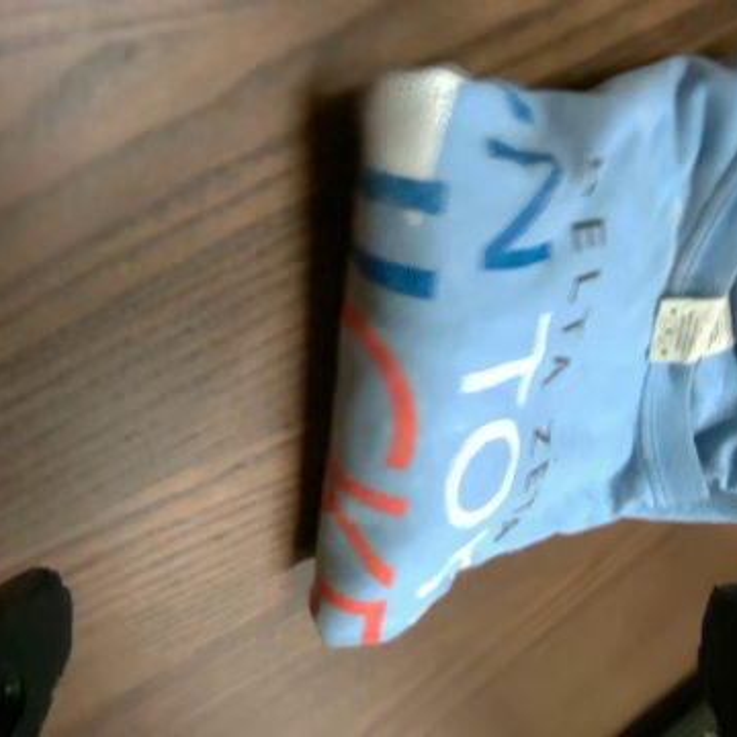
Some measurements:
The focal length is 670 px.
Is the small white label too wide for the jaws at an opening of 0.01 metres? Yes.
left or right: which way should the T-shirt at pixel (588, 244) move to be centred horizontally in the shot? left
